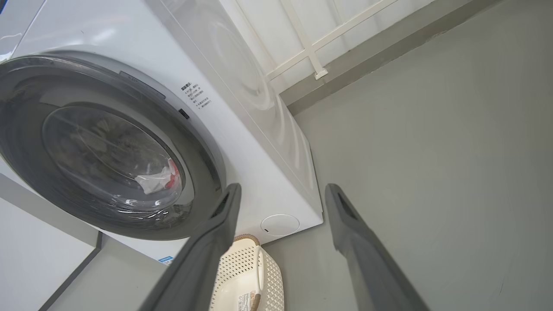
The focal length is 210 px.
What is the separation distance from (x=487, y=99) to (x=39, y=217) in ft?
7.18

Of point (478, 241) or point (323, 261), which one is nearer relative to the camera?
point (478, 241)

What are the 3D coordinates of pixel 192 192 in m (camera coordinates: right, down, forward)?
(-0.185, 0.082, 0.468)

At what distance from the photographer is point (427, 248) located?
17.12 inches

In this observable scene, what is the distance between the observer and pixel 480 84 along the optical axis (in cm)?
63.3

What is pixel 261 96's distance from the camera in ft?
1.88

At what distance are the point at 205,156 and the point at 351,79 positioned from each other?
3.112 ft

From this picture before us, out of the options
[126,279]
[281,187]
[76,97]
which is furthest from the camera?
[126,279]

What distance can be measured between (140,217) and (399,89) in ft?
3.28

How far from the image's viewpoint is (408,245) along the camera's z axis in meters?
0.46

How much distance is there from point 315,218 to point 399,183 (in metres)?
0.25

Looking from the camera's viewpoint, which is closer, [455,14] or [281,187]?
[281,187]

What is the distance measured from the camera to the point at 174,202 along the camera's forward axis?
522mm

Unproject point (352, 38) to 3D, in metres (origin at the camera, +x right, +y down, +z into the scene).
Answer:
(0.435, -0.664, 1.179)

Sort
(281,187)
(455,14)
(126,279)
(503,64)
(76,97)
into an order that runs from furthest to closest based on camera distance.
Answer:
1. (126,279)
2. (455,14)
3. (503,64)
4. (281,187)
5. (76,97)

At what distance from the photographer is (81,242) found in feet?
4.66

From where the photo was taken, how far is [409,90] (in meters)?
0.81

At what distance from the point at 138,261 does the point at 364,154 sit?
1.21 meters

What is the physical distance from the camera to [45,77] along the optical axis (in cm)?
31.4

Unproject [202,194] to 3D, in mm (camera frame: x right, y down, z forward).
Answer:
(-159, 83, 459)

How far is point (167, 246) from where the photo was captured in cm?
67.2

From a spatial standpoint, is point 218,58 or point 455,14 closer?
point 218,58

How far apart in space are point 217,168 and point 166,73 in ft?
0.62
